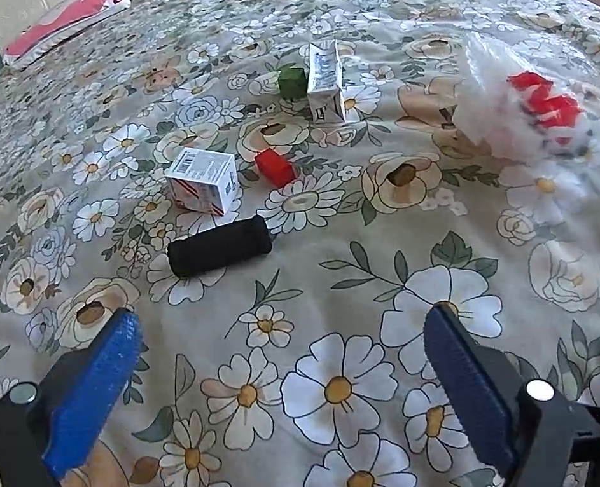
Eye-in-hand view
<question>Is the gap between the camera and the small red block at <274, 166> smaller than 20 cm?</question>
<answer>No.</answer>
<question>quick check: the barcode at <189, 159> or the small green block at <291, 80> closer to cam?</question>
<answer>The barcode.</answer>
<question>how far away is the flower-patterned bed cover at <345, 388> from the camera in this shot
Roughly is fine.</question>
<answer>24 cm.</answer>
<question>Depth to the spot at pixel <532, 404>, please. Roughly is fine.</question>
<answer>7 cm.</answer>
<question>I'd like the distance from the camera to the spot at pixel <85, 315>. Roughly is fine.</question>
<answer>32 cm.</answer>
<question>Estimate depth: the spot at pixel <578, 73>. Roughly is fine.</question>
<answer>38 cm.</answer>
